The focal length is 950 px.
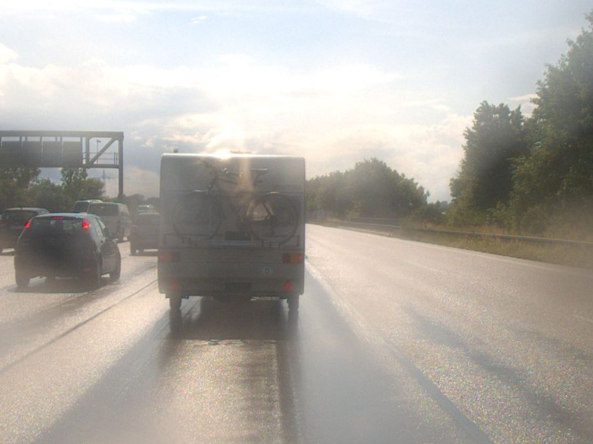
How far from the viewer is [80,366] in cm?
959

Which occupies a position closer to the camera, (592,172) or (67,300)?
(67,300)

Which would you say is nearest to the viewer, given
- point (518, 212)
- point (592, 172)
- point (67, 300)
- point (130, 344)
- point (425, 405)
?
point (425, 405)

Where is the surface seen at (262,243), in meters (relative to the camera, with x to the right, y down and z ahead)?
(-0.47, 0.28, 13.18)

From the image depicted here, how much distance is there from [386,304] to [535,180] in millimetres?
35657

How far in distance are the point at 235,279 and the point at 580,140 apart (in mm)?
31238

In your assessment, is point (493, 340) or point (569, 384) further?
point (493, 340)

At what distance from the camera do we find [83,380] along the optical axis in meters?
8.66

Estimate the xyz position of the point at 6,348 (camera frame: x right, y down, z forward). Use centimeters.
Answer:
(-324, 135, 1064)

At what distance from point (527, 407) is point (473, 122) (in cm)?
5879

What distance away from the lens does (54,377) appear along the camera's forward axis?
29.3 feet

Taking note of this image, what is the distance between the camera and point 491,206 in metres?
61.8

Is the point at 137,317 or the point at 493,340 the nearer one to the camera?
the point at 493,340

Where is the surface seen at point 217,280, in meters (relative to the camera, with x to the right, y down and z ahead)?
(-1.12, 0.79, 13.58)

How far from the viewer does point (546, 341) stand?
1186 centimetres

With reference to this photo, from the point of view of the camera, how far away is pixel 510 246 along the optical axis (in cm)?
4049

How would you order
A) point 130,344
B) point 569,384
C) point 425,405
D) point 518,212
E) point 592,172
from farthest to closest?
point 518,212, point 592,172, point 130,344, point 569,384, point 425,405

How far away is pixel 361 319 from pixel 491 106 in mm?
51193

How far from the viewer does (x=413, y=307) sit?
1588cm

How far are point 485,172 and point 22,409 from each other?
2225 inches

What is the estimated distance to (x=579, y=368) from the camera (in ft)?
32.2

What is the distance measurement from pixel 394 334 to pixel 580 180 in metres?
34.0

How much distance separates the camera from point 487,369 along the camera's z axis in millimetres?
9604
